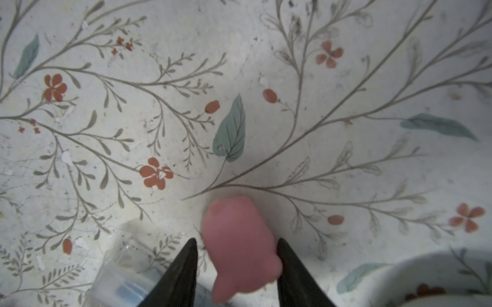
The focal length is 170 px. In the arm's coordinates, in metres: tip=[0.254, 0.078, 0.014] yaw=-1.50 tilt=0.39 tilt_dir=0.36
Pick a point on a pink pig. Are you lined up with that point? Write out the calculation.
Pink pig: at (238, 237)
Spot straight below the gripper: (235, 247)
Offset right in the image ≈ 0.003 m
Offset up in the image ≈ 0.012 m
Image right, in the arm's axes = (cos(yaw), sin(yaw)) = (cos(-1.50), sin(-1.50)) = (0.071, -0.997)
Image up, in the arm's axes = (-sin(yaw), cos(yaw)) = (0.997, 0.071)
Move = offset right × image right + offset up × image up = 0.003 × (0.071, -0.997) + 0.012 × (0.997, 0.071) = (0.012, -0.002) m
Target = tip + move = (0.254, 0.078) + (0.012, -0.002) = (0.266, 0.076) m
Distance to move = √(0.012² + (-0.002)²) = 0.012 m
Lined up (within 0.02 m)? 0.012 < 0.02, so yes
